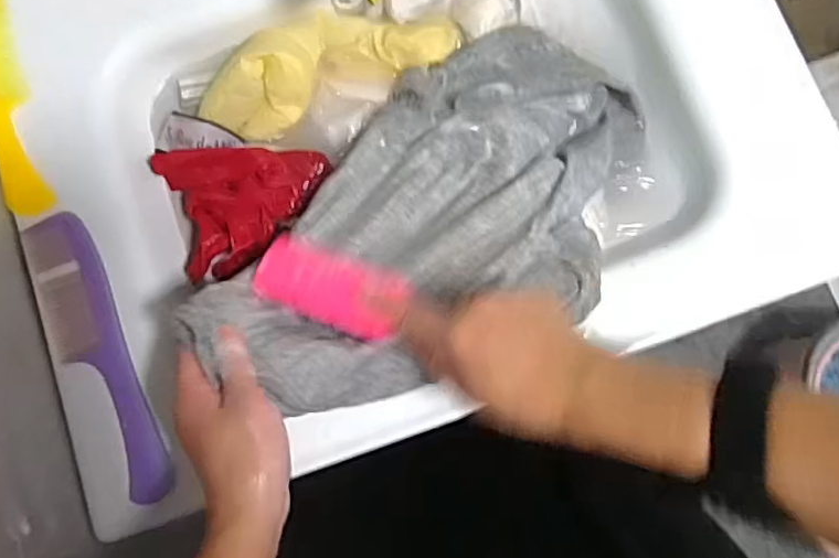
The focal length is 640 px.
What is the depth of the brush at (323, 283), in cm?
43.9
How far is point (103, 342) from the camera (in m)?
0.46
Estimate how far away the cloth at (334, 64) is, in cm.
51.9
